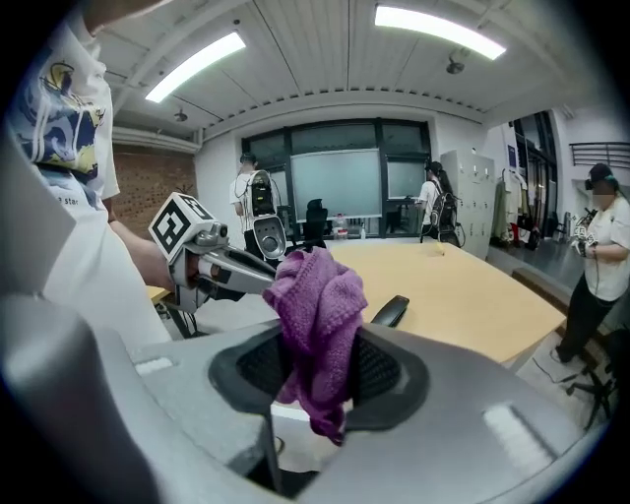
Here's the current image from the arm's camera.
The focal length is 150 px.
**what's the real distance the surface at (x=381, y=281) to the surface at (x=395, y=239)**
Approximately 7.0 ft.

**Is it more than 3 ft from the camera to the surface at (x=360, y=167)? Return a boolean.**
True

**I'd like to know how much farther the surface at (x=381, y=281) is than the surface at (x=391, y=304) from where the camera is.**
Approximately 0.8 ft.

